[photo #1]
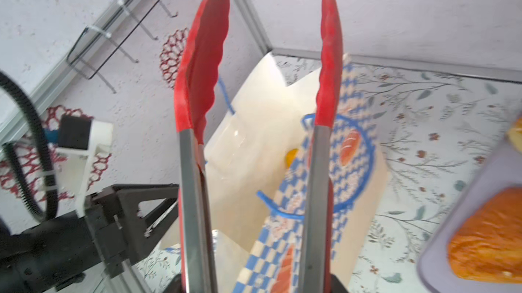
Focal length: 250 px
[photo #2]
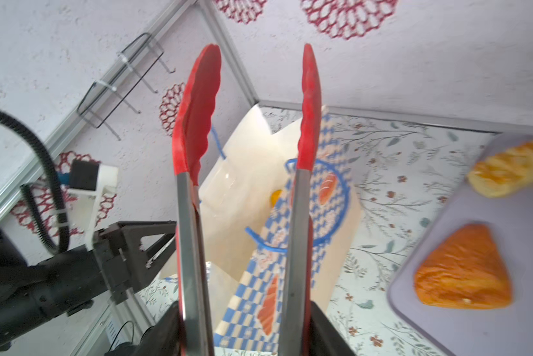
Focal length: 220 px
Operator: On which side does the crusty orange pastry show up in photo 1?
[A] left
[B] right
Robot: B
